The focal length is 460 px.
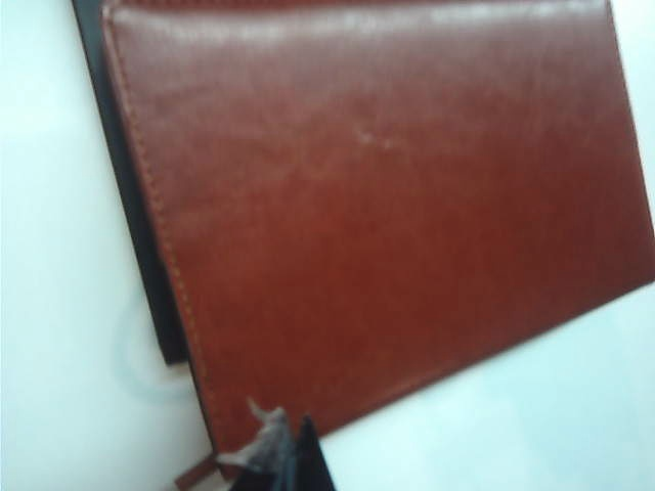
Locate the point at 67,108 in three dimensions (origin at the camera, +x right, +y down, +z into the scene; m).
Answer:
(-0.092, -0.047, 0.159)

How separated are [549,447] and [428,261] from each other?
0.511 feet

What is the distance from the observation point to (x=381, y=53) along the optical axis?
15.9cm

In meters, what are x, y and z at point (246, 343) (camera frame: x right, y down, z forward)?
(-0.027, 0.029, 0.138)

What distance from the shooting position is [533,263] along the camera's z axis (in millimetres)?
188

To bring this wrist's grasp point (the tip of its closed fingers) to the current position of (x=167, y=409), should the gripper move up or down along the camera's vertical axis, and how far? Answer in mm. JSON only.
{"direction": "down", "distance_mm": 21}

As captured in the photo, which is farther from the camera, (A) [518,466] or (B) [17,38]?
(A) [518,466]

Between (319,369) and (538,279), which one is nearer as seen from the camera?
(319,369)

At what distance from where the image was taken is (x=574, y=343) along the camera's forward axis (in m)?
0.261

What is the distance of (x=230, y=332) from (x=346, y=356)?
39 millimetres

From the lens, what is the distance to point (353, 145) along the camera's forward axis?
0.503 feet

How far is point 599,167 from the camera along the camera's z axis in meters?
0.206

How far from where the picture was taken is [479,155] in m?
0.176

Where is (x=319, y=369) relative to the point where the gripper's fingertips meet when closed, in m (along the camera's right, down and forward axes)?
(0.004, 0.001, 0.053)

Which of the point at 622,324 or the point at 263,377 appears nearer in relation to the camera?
the point at 263,377

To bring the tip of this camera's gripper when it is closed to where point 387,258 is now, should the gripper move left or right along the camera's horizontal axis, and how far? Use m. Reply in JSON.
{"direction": "right", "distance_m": 0.027}

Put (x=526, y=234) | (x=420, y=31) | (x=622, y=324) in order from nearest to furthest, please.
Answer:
1. (x=420, y=31)
2. (x=526, y=234)
3. (x=622, y=324)

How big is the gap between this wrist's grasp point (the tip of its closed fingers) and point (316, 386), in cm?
5.4

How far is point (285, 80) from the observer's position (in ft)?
0.472

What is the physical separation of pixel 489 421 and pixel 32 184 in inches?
8.72

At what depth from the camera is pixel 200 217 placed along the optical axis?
5.22 inches

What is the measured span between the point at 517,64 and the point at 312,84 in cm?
9.0

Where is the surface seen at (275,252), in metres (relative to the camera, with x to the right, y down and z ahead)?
(-0.018, 0.002, 0.141)

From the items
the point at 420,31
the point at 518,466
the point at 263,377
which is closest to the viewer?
the point at 263,377

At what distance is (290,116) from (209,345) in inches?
2.88

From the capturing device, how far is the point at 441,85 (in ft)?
0.554

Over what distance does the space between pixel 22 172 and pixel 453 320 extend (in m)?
0.156
